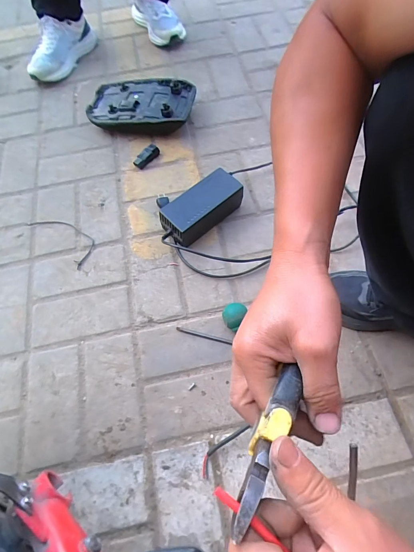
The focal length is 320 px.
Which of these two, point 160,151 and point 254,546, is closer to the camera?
point 254,546

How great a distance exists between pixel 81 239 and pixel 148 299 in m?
0.212

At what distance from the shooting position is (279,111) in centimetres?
26.8

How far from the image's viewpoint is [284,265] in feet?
0.740

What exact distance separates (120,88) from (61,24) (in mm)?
287

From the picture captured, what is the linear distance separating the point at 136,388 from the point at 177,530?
0.205 meters

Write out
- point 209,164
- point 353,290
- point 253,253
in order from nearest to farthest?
point 353,290, point 253,253, point 209,164

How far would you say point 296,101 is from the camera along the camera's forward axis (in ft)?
0.855

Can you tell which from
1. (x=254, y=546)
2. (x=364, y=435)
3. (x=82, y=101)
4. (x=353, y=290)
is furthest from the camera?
(x=82, y=101)

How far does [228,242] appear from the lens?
65.3cm

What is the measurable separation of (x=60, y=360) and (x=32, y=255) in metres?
0.245

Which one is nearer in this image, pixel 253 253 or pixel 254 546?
pixel 254 546

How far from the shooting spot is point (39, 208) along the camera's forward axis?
719 millimetres

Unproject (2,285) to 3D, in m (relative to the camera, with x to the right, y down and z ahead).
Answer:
(-0.408, 0.020, 0.630)

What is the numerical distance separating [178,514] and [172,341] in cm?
25.3

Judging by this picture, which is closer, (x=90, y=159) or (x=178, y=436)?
(x=178, y=436)

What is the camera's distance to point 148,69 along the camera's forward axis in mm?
894

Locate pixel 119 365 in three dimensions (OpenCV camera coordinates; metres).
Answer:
(-0.154, 0.157, 0.553)

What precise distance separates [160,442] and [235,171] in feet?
1.857

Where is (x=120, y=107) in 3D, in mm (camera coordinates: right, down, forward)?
(-210, -409, 766)

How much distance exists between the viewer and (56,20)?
855mm

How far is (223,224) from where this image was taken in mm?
674

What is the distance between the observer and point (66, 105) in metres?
0.871
